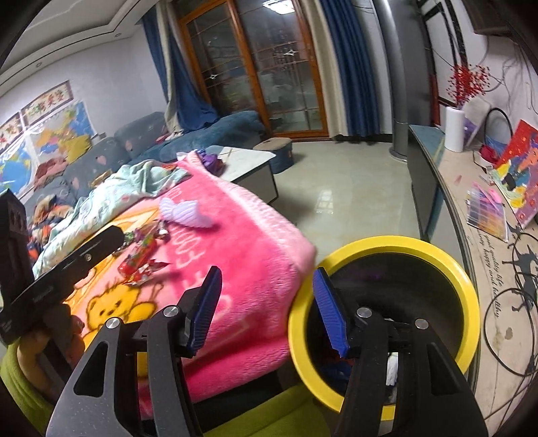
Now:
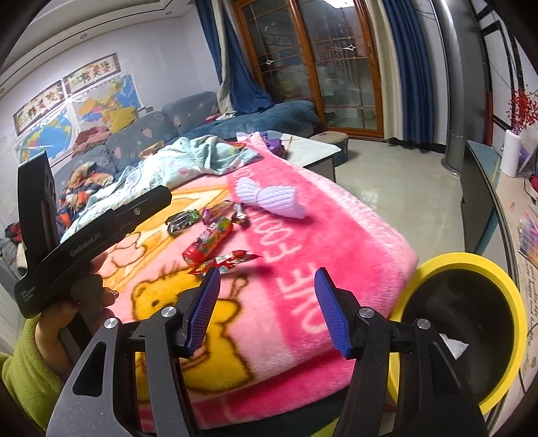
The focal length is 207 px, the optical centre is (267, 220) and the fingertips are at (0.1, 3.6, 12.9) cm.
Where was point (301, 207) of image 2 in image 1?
[207, 217]
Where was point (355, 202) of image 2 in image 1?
[258, 205]
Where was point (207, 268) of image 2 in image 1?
[136, 278]
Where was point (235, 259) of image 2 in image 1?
[150, 268]
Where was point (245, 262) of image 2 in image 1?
[159, 270]
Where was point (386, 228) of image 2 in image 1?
[281, 224]
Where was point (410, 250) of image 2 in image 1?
[303, 242]
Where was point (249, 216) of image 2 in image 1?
[170, 231]
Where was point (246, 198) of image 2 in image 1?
[166, 216]
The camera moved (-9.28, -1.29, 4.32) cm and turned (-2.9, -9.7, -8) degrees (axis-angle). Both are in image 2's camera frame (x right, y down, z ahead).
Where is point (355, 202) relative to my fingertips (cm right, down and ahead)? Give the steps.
Same point in image 1: (258, 205)
Lens distortion: too large to triangulate
Estimated depth ≈ 31.2 cm
Right of the camera ≈ 14.2 cm
Down from the camera ≈ -2.9 cm
Offset = (right, down, depth) - fingertips = (14.2, -2.9, 31.2) - (0.1, 3.6, 12.9) = (14.1, -6.5, 18.3) cm
Between the fingers? no
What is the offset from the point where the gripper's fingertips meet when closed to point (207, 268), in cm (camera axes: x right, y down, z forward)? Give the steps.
Same point in image 1: (136, 278)
Lens distortion: too large to triangulate
Estimated depth ≈ 26.0 cm
Right of the camera ≈ -7.9 cm
Down from the camera ≈ 6.4 cm
Offset = (right, down, depth) - fingertips = (-7.9, 6.4, 26.0) - (0.1, 3.6, 12.9) = (-8.0, 2.8, 13.1) cm
Between the fingers? no
